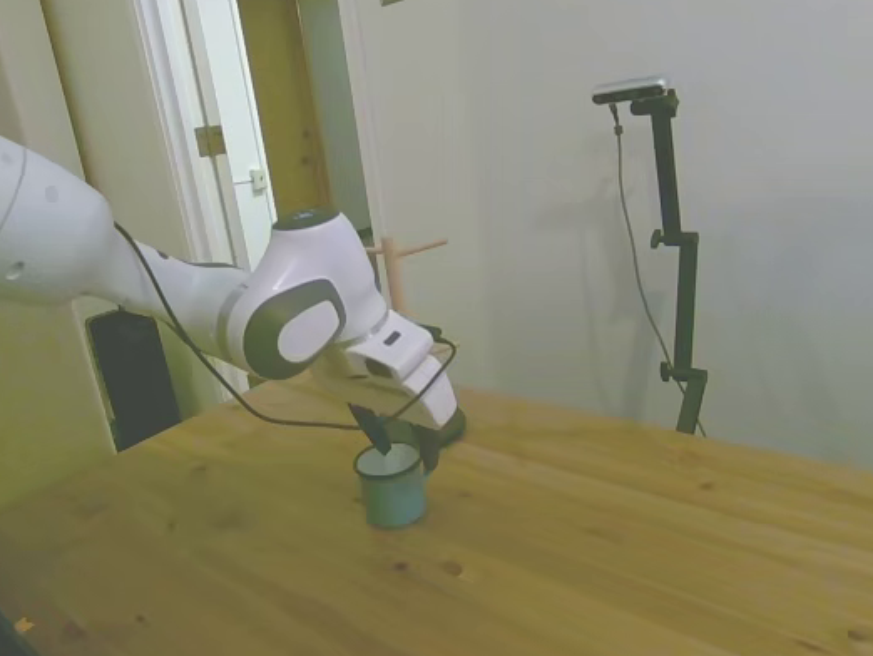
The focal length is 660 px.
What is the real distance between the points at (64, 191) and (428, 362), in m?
0.382
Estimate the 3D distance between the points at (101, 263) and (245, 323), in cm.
14.0
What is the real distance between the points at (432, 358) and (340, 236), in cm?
16.6
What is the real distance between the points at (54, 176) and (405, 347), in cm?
35.8
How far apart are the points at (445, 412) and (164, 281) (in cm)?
31.8
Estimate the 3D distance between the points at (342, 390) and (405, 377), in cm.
14.1
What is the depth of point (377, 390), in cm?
74.2
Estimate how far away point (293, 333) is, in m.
0.607
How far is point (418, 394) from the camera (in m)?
0.681
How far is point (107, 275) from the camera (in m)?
0.582
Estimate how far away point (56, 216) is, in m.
0.451
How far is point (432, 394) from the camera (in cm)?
69.1
